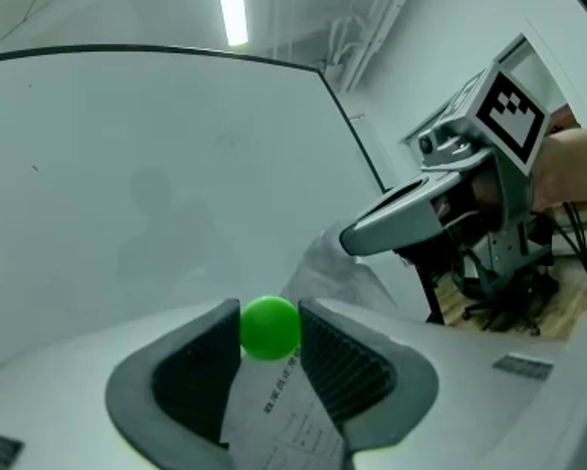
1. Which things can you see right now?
I can see a green ball shape, my gripper fingers, a pale item with printed text, a large whitish panel, a gripper-like device with a square marker, part of a person's arm and a ceiling light.
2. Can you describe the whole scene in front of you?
I'm looking across a pale surface in an indoor room, with my dark gripper fingers in the foreground and a bright green ball shape between their tips. Ahead is a large whitish panel with a dark edge, and a crumpled, translucent-looking item with some printed text sits near my fingers. On the right, someone's arm is beside another gripper-like device that carries a black-and-white marker.
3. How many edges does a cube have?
Twelve edges
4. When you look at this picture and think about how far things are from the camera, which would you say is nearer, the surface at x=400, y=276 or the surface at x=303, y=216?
The surface at x=303, y=216
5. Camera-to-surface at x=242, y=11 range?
Approx. 48.6 inches
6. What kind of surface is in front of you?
It's a smooth, pale, whitish surface.
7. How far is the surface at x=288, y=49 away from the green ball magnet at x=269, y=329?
Approx. 138.7 inches
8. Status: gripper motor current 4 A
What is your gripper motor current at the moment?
My gripper motor current is 4 A.
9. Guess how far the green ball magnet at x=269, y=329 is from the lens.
Approx. 4.7 inches
